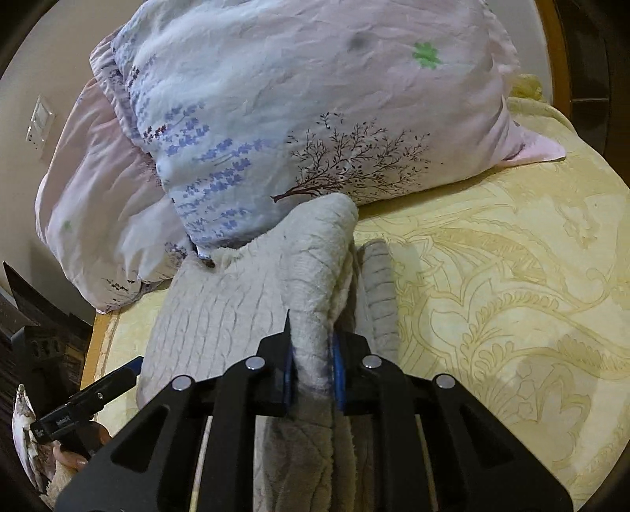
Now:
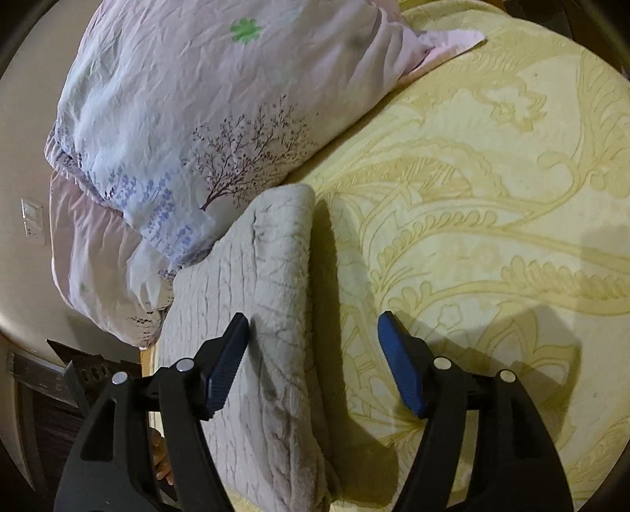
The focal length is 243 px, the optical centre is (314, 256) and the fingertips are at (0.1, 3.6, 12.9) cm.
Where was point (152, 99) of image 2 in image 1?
[292, 53]
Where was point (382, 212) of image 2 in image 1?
[480, 275]
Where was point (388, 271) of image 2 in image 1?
[483, 328]
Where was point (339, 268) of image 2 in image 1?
[433, 314]
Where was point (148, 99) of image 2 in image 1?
[287, 50]
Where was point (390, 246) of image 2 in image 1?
[486, 307]
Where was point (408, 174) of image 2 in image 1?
[503, 251]
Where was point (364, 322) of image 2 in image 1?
[454, 367]
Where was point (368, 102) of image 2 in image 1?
[475, 171]
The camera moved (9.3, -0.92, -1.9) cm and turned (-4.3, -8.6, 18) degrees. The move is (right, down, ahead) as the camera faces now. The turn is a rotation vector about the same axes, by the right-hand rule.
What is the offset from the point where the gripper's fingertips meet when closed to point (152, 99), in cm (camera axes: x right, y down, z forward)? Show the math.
Same point in image 1: (292, 53)
Lens distortion: too large to triangulate
Depth by eye ≈ 13.2 cm
Right of the camera ≈ -13.2 cm
Down from the camera ≈ -12.7 cm
From the fingertips = (right, down, depth) − fingertips = (-13.2, -12.7, 13.2) − (0.1, 3.6, 12.9) = (-13.3, -16.3, 0.3) cm
If I closed now, would that point be between the fingertips? no
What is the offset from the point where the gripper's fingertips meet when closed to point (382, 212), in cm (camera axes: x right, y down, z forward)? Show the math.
Same point in image 1: (480, 275)
Lens distortion: too large to triangulate
Depth by eye ≈ 14.1 cm
Right of the camera ≈ 4.1 cm
Down from the camera ≈ -2.7 cm
From the fingertips = (right, down, depth) − fingertips = (4.1, -2.7, 14.1) − (0.1, 3.6, 12.9) = (4.0, -6.3, 1.2) cm
If I closed now, would that point be between the fingertips? no
